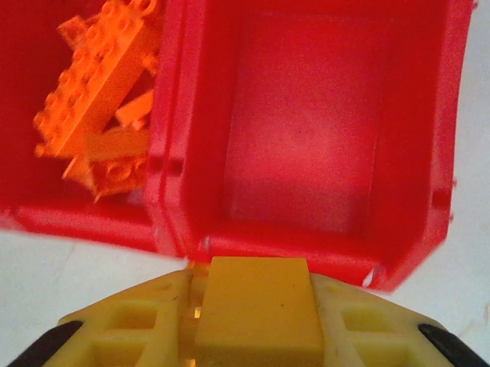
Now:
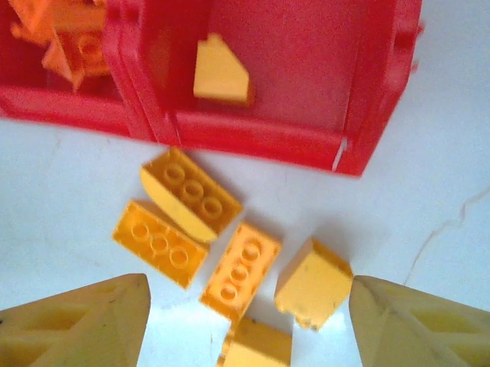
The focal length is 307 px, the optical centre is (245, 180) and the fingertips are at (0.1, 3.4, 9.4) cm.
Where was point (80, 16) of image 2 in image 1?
[111, 145]
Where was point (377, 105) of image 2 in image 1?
[415, 246]
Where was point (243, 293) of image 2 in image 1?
out of view
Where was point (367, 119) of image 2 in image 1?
[404, 255]
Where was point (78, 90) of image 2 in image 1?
[98, 201]
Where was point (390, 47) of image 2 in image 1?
[428, 203]
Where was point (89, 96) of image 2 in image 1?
[117, 217]
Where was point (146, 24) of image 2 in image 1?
[188, 173]
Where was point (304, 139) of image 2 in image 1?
[336, 263]
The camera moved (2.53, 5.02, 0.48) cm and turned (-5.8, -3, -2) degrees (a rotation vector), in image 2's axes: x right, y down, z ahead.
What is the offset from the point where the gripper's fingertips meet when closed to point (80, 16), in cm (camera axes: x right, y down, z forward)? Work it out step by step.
Match in image 1: (111, 145)
Lens distortion: small
With the camera's turn undone = (111, 145) rotated by (5.8, 3, 2) degrees = (129, 110)
Parallax in y = 110 - 16 = 94 px
Pixels from centre = 110 - 180 = -70 px
Depth = (focal length × move down - pixels from centre × move ahead) / parallax = (307 × 5.02 - (-70) × 0.48) / 94 = (1541.14 - (-33.6)) / 94 = 1574.74 / 94 = 16.8 cm
Right of the camera = (x - centre x) × depth / focal length = (80 - 245) × 16.8 / 307 = -9.0 cm
Down from the camera = (y - centre y) × depth / focal length = (16 - 180) × 16.8 / 307 = -9.0 cm
Offset = (right, down, depth) - fingertips = (-9.0, -9.0, 16.8) - (0.1, 3.4, 9.4) = (-9.1, -12.4, 7.4) cm
Between the fingers? no
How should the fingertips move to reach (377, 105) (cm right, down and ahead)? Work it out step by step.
Match in image 1: (415, 246)
Lens distortion: small
With the camera's turn undone = (415, 246) rotated by (5.8, 3, 2) degrees = (431, 222)
Parallax in y = 222 - 105 = 117 px
Pixels from centre = 222 - 180 = 42 px
Depth = (focal length × move down - pixels from centre × move ahead) / parallax = (307 × 5.02 - 42 × 0.48) / 117 = (1541.14 - 20.16) / 117 = 1520.98 / 117 = 13.0 cm
Right of the camera = (x - centre x) × depth / focal length = (377 - 245) × 13.0 / 307 = 5.6 cm
Down from the camera = (y - centre y) × depth / focal length = (105 - 180) × 13.0 / 307 = -3.2 cm
Offset = (right, down, depth) - fingertips = (5.6, -3.2, 13.0) - (0.1, 3.4, 9.4) = (5.5, -6.6, 3.6) cm
Between the fingers? no
